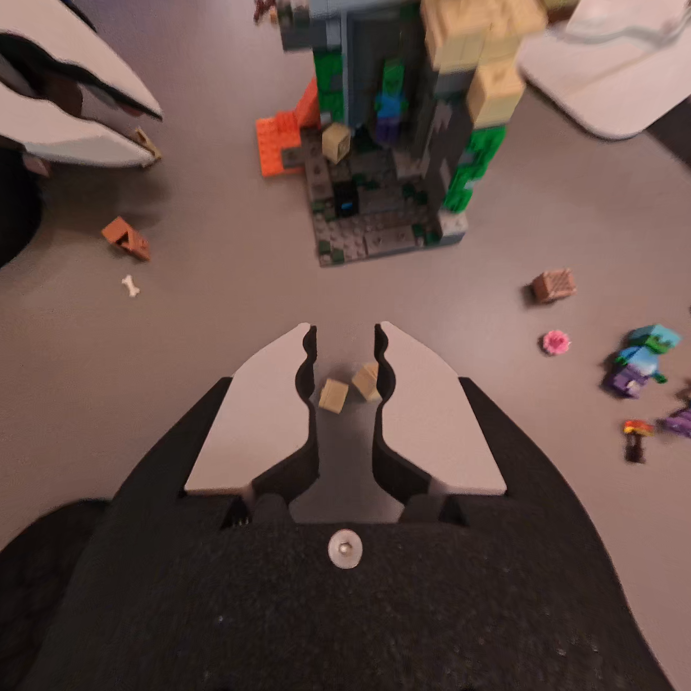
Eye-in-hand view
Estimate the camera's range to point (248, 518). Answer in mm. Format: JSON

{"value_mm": 67}

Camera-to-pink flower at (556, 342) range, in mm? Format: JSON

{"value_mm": 178}

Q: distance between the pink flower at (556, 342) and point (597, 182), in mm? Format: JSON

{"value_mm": 127}

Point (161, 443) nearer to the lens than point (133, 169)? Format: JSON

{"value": true}

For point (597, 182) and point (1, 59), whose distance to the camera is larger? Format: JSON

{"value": "point (597, 182)"}

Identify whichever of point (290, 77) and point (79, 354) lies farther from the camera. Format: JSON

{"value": "point (290, 77)"}

